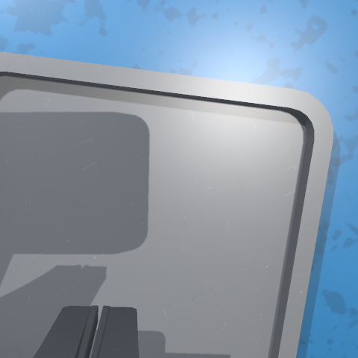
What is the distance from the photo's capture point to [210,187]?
0.168 meters

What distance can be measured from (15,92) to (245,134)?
0.086 meters

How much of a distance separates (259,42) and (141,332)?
119 mm

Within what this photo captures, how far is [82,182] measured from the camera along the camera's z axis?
0.166 m

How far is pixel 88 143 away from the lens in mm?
165

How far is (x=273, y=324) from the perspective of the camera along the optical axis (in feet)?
0.573

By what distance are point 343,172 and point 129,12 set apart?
100 millimetres

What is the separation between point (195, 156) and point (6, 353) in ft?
0.351

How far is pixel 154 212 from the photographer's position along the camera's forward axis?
0.168 metres

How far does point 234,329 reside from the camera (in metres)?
0.175

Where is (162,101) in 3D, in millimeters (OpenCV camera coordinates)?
(-6, -29, 164)

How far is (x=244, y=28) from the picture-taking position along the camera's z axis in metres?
0.165

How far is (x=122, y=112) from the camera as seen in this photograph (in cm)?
16.4

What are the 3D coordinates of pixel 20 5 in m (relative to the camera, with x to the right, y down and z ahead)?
(-0.058, -0.064, 0.161)
